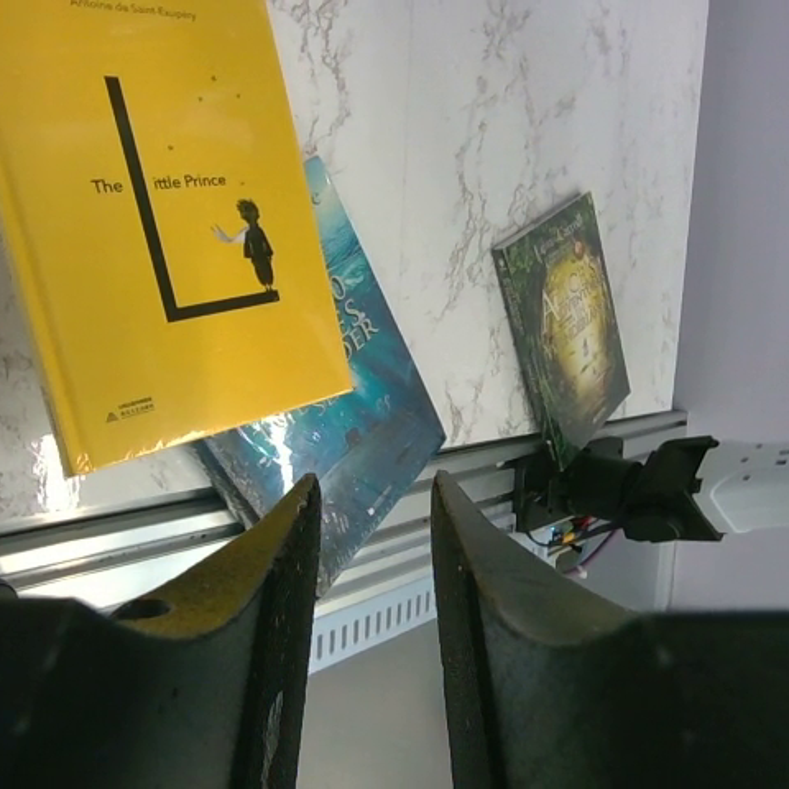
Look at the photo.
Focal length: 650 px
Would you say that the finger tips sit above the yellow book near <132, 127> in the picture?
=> no
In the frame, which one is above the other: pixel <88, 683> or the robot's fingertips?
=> the robot's fingertips
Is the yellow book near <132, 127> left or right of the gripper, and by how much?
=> 10.8 cm to the left
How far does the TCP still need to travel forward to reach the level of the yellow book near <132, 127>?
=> 19.1 cm
